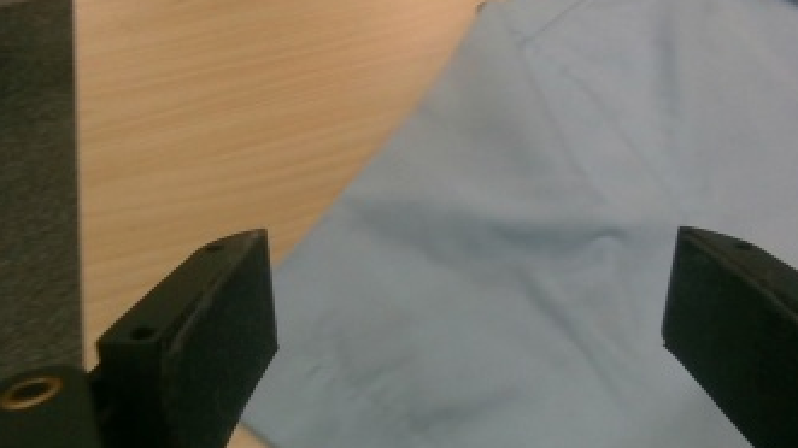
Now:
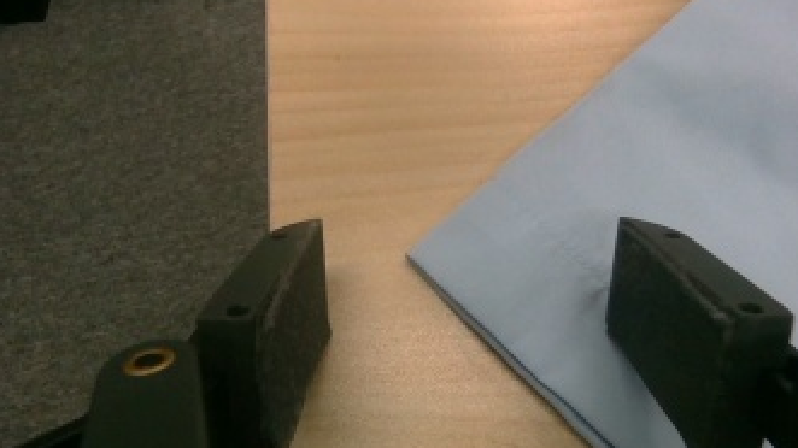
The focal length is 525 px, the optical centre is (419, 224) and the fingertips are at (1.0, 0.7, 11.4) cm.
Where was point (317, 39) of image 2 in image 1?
[117, 217]
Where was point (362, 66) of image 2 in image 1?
[152, 232]
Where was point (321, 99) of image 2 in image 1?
[122, 264]
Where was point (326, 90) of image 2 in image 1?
[125, 256]
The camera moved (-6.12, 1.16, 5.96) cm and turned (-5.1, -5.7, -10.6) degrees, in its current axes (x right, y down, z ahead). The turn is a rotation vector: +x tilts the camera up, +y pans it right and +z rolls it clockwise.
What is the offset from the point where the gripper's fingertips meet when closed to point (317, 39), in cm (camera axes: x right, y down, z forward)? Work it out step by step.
In image 1: (117, 217)
Lens distortion: small
Without the rotation = (117, 217) rotated by (5.1, 5.7, 10.6) degrees = (191, 123)
Disparity in x = 191 - 317 = -126 px
Pixels from centre = 191 - 419 = -228 px
Depth = (focal length * move right - pixels from centre * move ahead) / disparity = (525 * (-6.12) - (-228) * 5.96) / (-126) = (-3213 - (-1358.88)) / (-126) = -1854.12 / (-126) = 14.7 cm
Right of the camera = (x - centre x) * depth / focal length = (317 - 419) * 14.7 / 525 = -2.9 cm
Down from the camera = (y - centre y) * depth / focal length = (39 - 224) * 14.7 / 525 = -5.2 cm
From the fingertips = (right, down, depth) - fingertips = (-2.9, -5.2, 14.7) - (1.0, 0.7, 11.4) = (-3.9, -5.9, 3.3) cm
If I closed now, would that point be between the fingertips? no
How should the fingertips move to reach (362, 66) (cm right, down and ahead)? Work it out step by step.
In image 1: (152, 232)
Lens distortion: small
Without the rotation = (152, 232) rotated by (5.1, 5.7, 10.6) degrees = (220, 143)
Disparity in x = 220 - 362 = -142 px
Pixels from centre = 220 - 419 = -199 px
Depth = (focal length * move right - pixels from centre * move ahead) / disparity = (525 * (-6.12) - (-199) * 5.96) / (-142) = (-3213 - (-1186.04)) / (-142) = -2026.96 / (-142) = 14.3 cm
Right of the camera = (x - centre x) * depth / focal length = (362 - 419) * 14.3 / 525 = -1.6 cm
Down from the camera = (y - centre y) * depth / focal length = (66 - 224) * 14.3 / 525 = -4.3 cm
From the fingertips = (right, down, depth) - fingertips = (-1.6, -4.3, 14.3) - (1.0, 0.7, 11.4) = (-2.6, -5.0, 2.9) cm
If I closed now, would that point be between the fingertips? no
